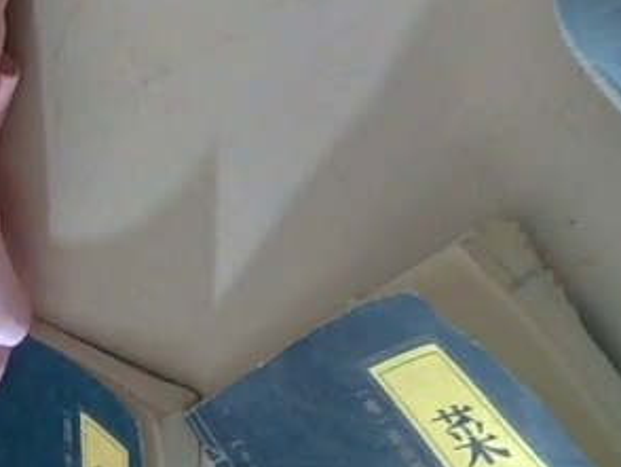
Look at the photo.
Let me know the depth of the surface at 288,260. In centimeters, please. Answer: The surface at 288,260 sits about 23.7 centimeters away.
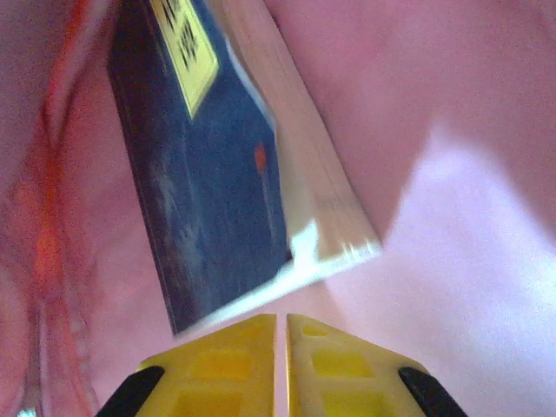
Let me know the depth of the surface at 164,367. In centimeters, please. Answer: The surface at 164,367 sits about 6.4 centimeters away.
